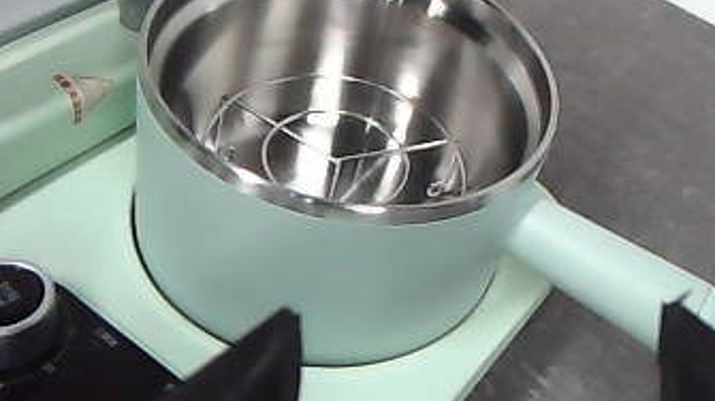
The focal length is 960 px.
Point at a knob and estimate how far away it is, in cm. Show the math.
Position in the image: (3, 303)
Opposite edges: (4, 261), (4, 370)
Size in pixels = 370 − 261 = 109 px
Real size ≈ 3.7 cm
Depth = focal length × real size / size in pixels = 960 × 3.7 / 109 = 32.6 cm
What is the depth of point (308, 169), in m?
0.41
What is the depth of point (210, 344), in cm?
35.4
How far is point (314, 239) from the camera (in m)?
0.31
